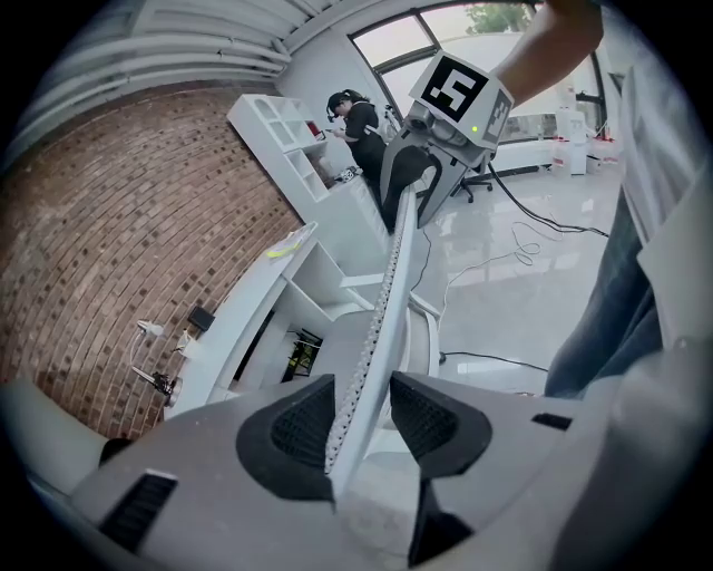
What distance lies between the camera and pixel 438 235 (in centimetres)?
147.5

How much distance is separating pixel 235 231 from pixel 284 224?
48.9 cm

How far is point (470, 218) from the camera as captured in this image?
1413 mm

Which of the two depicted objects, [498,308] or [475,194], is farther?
[475,194]

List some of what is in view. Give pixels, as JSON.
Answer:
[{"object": "backrest", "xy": [390, 291]}]

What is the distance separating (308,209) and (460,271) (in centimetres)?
141.1

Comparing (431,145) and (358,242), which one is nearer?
(431,145)

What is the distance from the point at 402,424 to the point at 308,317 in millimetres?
991

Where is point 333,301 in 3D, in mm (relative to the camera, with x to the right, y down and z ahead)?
(-215, 124, 1400)

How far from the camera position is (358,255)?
1751 mm

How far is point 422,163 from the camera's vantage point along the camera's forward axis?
192 mm

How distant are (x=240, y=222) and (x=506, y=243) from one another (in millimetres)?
2038

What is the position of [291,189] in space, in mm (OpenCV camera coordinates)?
(-609, -883, 1321)

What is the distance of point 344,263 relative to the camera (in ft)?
6.203

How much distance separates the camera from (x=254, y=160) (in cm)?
115.8

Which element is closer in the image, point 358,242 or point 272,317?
point 272,317

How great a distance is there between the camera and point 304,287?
1.334 meters

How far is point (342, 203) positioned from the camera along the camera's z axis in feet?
4.404
